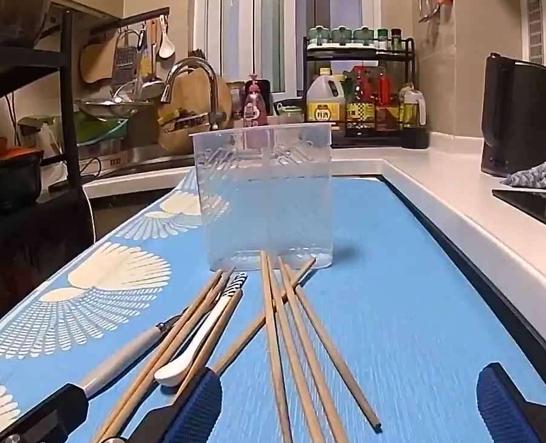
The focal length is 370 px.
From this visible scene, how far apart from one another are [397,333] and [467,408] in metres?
0.09

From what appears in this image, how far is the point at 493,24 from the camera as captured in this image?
31.86 inches

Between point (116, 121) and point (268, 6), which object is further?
point (268, 6)

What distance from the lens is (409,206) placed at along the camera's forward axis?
62.6cm

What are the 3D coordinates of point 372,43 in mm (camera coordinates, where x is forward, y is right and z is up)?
(1197, 322, 655)

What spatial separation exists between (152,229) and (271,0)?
1.27 m

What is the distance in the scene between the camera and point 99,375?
0.23 m

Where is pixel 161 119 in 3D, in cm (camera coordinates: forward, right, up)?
(121.6, -39.4, 35.7)

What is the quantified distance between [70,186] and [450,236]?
3.070 ft

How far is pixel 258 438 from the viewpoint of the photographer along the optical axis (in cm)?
17.9

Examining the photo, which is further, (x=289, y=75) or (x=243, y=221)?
(x=289, y=75)

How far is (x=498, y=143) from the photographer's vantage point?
1.957 ft

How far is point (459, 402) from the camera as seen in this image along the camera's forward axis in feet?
0.60

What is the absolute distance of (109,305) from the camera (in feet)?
1.18

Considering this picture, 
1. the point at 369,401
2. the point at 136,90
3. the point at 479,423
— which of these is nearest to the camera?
the point at 479,423

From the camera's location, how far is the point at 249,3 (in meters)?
1.41

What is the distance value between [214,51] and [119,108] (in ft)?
1.63

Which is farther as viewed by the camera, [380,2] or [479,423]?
[380,2]

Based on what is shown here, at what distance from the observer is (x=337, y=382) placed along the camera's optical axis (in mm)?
218

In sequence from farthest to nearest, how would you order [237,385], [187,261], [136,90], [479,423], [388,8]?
1. [136,90]
2. [388,8]
3. [187,261]
4. [237,385]
5. [479,423]

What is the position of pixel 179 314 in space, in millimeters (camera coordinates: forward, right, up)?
(321, -87, -81)

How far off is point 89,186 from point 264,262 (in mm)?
776

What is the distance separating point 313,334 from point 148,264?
26.5 centimetres
